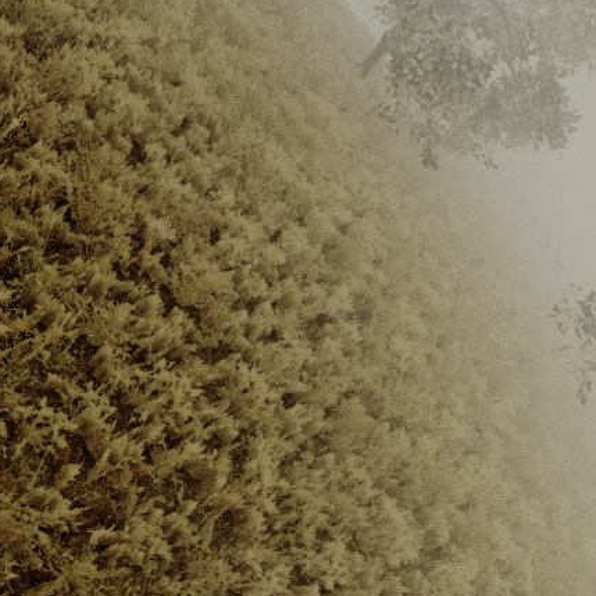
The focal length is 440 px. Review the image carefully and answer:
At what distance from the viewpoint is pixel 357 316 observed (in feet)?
25.1

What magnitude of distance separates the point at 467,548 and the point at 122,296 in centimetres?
553

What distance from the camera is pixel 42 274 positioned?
3796 millimetres

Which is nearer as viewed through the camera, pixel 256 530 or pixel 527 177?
pixel 256 530

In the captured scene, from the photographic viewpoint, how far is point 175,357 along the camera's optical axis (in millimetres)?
4753

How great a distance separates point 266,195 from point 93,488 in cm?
500

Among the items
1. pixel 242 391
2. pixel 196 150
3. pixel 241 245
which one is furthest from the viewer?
pixel 196 150

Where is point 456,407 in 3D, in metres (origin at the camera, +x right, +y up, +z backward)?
(2.93, -2.02, -7.97)

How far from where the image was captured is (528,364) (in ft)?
39.6

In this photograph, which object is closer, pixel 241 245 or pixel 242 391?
pixel 242 391

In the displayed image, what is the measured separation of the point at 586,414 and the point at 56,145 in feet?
58.2

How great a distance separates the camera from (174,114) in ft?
21.3

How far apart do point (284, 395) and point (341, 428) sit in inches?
33.8

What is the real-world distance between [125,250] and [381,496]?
13.2 ft

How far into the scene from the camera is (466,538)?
610 centimetres

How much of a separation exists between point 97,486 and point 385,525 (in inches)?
125

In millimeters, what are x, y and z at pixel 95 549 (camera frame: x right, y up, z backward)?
(-1491, -1866, -3389)

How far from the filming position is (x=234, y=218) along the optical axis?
5.77m

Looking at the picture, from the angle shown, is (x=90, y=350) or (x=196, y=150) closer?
(x=90, y=350)

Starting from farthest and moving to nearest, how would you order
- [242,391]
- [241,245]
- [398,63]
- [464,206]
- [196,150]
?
[464,206] > [398,63] > [196,150] > [241,245] > [242,391]

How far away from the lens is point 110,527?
3.53m

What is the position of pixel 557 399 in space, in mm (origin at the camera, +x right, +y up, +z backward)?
(8138, -3167, -13287)

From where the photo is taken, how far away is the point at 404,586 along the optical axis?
4.90m
